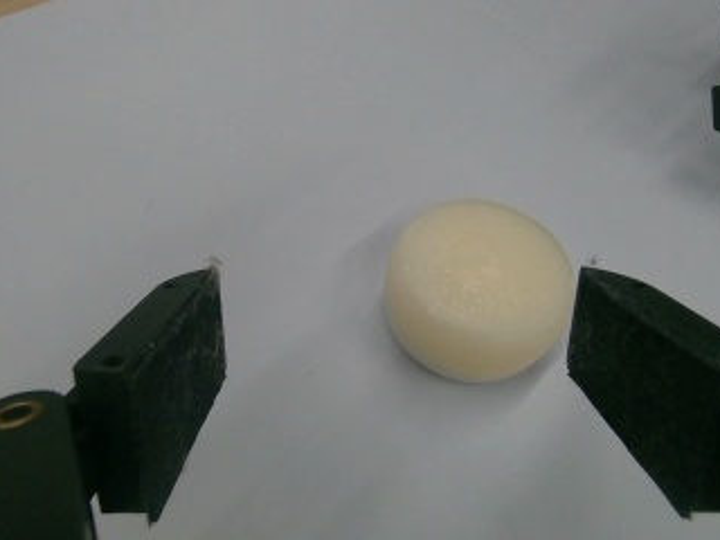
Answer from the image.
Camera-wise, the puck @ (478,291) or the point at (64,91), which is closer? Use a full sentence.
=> Looking at the puck @ (478,291) and the point at (64,91), what sits nearer the lens is the puck @ (478,291).
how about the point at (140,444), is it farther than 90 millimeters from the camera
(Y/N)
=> N
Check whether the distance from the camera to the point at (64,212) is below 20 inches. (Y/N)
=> Y
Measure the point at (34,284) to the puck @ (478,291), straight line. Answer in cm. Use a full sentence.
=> In the real scene, the point at (34,284) and the puck @ (478,291) are separated by 17.3 centimeters, point to point.
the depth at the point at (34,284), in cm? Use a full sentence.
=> The distance from the camera to the point at (34,284) is 19.2 centimeters.
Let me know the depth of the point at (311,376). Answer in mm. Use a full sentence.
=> The camera sees the point at (311,376) at a depth of 178 millimeters.
